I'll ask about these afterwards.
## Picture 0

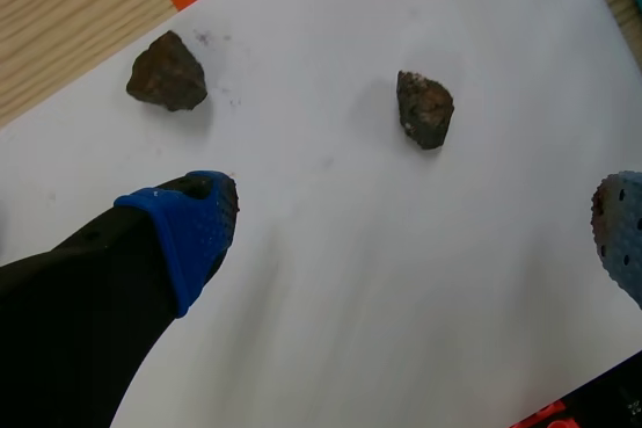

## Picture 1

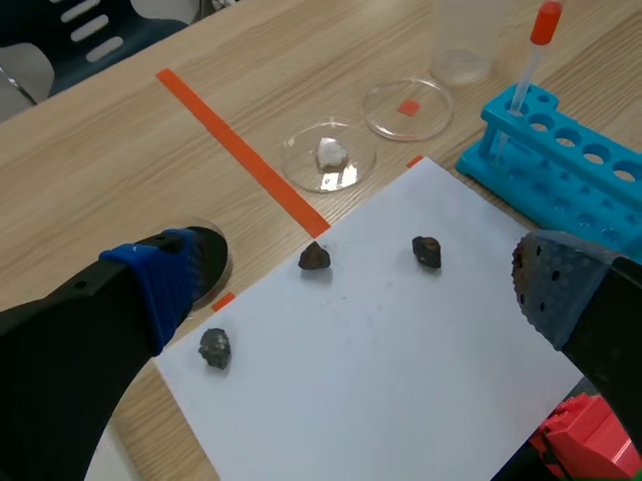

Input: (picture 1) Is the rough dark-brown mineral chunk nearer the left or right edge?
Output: Right.
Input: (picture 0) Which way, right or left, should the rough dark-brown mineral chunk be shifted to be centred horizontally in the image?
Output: Right.
